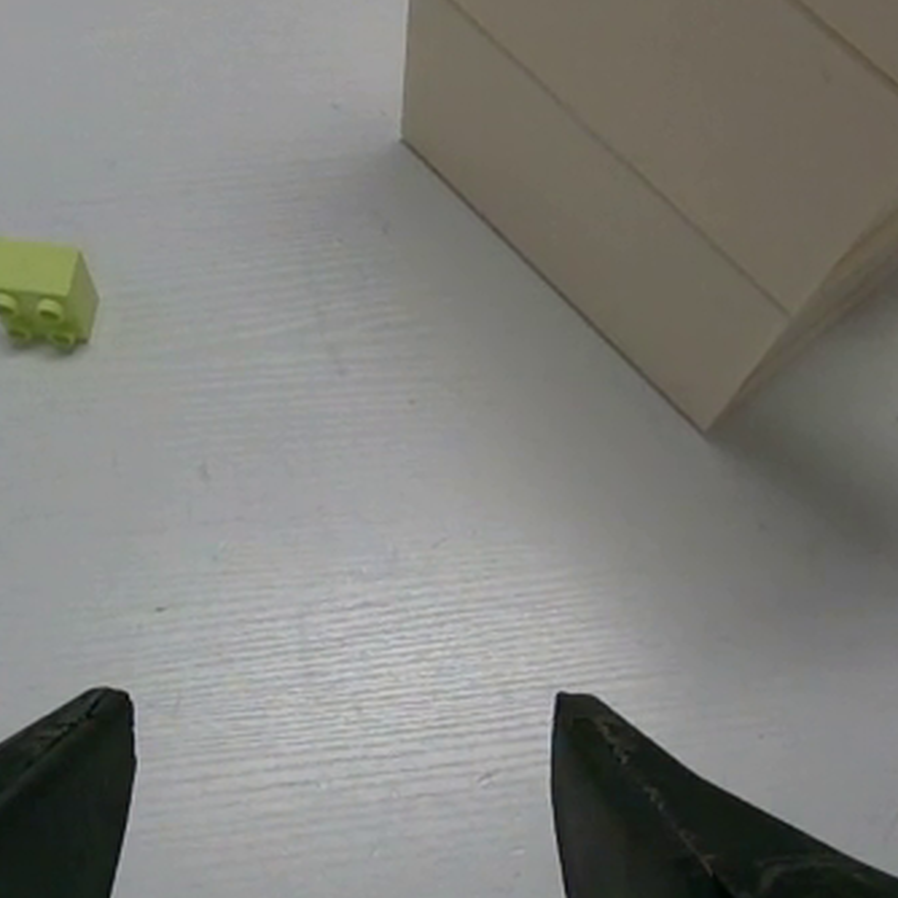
To be level with the yellow-green lego at (38, 291), the gripper must still advance 22.6 centimetres.
The yellow-green lego at (38, 291) is positioned to the gripper's left.
